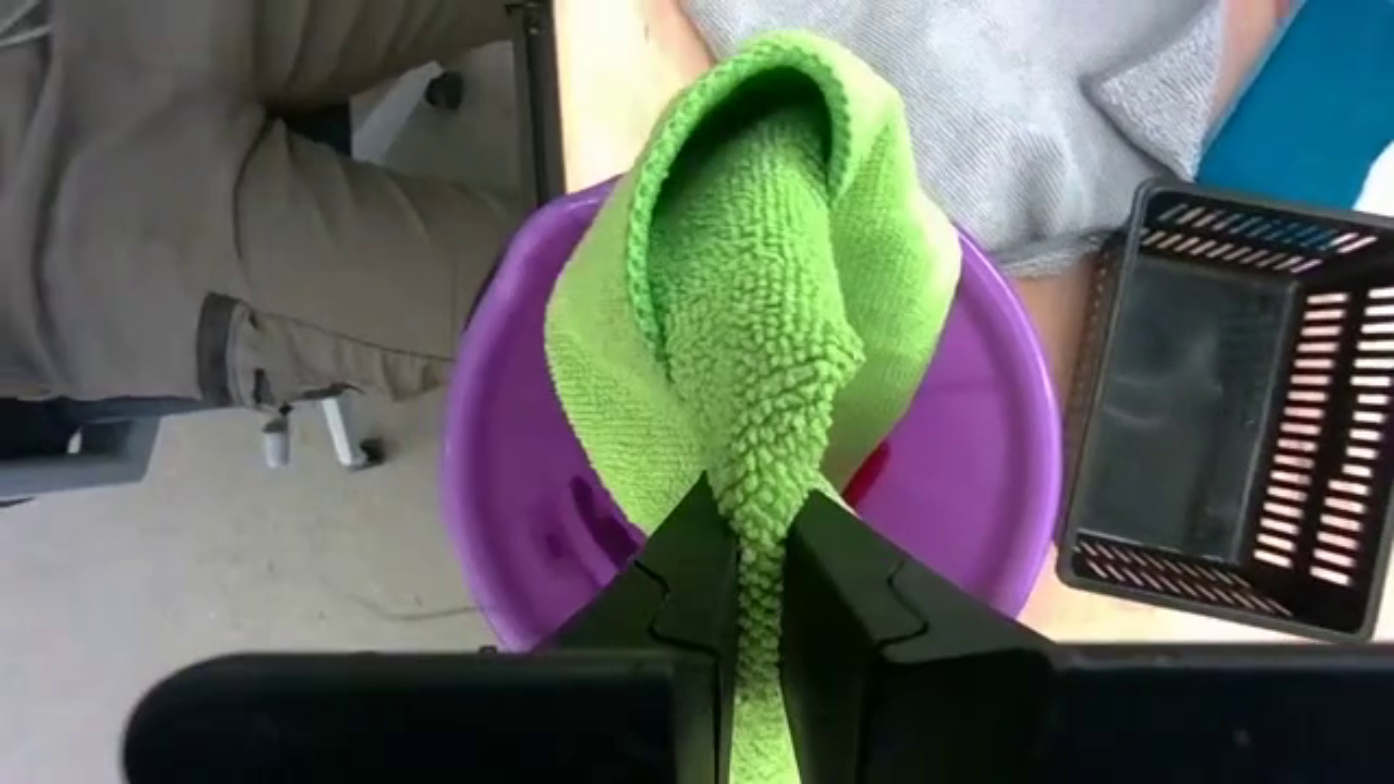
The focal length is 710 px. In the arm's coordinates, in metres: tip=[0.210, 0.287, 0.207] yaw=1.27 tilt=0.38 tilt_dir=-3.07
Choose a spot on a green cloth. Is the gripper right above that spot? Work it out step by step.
Green cloth: pixel (748, 308)
Where the gripper would land: (787, 426)
Offset right in the picture ≈ -0.002 m
Offset up in the picture ≈ 0.029 m
Picture right, in the arm's axes = (cos(yaw), sin(yaw)) = (cos(1.27), sin(1.27)) = (0.296, 0.955)
Picture up, in the arm's axes = (-sin(yaw), cos(yaw)) = (-0.955, 0.296)
Move = offset right * picture right + offset up * picture up = -0.002 * (0.296, 0.955) + 0.029 * (-0.955, 0.296) = (-0.028, 0.007) m
New position = tip + move = (0.210, 0.287) + (-0.028, 0.007) = (0.182, 0.294) m
Length of the move = sqrt((-0.028)^2 + 0.007^2) = 0.029 m
Lined up (within 0.02 m)? 0.029 >= 0.02, so no
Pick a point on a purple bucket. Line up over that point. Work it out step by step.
Purple bucket: pixel (961, 499)
Where the gripper would land: (787, 426)
Offset right in the picture ≈ 0.053 m
Offset up in the picture ≈ -0.014 m
Picture right, in the arm's axes = (cos(yaw), sin(yaw)) = (cos(1.27), sin(1.27)) = (0.296, 0.955)
Picture up, in the arm's axes = (-sin(yaw), cos(yaw)) = (-0.955, 0.296)
Move = offset right * picture right + offset up * picture up = 0.053 * (0.296, 0.955) + (-0.014) * (-0.955, 0.296) = (0.029, 0.046) m
New position = tip + move = (0.210, 0.287) + (0.029, 0.046) = (0.239, 0.333) m
Length of the move = sqrt(0.029^2 + 0.046^2) = 0.054 m
Lined up before moving (within 0.02 m)? 0.054 >= 0.02, so no
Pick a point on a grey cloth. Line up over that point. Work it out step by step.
Grey cloth: pixel (1057, 88)
Where the gripper would land: (787, 426)
Offset right in the picture ≈ 0.119 m
Offset up in the picture ≈ 0.151 m
Picture right, in the arm's axes = (cos(yaw), sin(yaw)) = (cos(1.27), sin(1.27)) = (0.296, 0.955)
Picture up, in the arm's axes = (-sin(yaw), cos(yaw)) = (-0.955, 0.296)
Move = offset right * picture right + offset up * picture up = 0.119 * (0.296, 0.955) + 0.151 * (-0.955, 0.296) = (-0.109, 0.158) m
New position = tip + move = (0.210, 0.287) + (-0.109, 0.158) = (0.101, 0.445) m
Length of the move = sqrt((-0.109)^2 + 0.158^2) = 0.192 m
Lined up before moving (within 0.02 m)? 0.192 >= 0.02, so no
